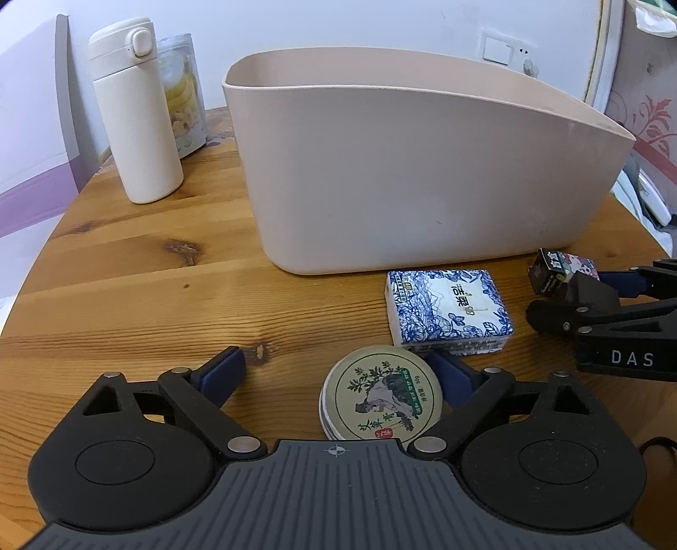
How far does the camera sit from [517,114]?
11.2 centimetres

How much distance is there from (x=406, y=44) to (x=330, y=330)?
55.6 centimetres

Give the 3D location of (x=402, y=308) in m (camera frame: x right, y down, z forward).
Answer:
(0.033, 0.015, 0.156)

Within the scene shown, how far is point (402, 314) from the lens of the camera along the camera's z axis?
0.154 meters

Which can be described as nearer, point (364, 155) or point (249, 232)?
point (364, 155)

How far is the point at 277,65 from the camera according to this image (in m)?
0.239

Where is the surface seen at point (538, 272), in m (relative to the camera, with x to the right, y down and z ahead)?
(0.139, -0.003, 0.188)

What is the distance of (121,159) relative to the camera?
22.6 centimetres

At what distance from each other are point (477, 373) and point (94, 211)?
367mm

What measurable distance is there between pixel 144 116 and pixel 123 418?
0.254m

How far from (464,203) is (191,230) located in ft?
0.659

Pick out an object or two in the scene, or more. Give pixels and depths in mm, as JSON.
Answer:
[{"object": "round tin", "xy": [381, 394], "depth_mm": 120}, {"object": "blue-and-white tissue pack", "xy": [449, 308], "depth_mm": 155}, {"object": "white flask", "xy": [136, 127], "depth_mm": 209}, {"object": "large beige bin", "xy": [423, 169], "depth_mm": 135}, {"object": "snack pouch", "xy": [186, 84], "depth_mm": 297}, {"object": "round wooden table", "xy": [148, 275], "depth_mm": 199}]

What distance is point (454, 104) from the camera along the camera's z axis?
108 millimetres

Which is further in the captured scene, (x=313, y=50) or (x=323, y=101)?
(x=313, y=50)

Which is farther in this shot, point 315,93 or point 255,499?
point 315,93

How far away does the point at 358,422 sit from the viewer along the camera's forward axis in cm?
11.3

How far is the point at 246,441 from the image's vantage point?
0.062 m

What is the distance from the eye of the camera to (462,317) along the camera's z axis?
0.496 feet
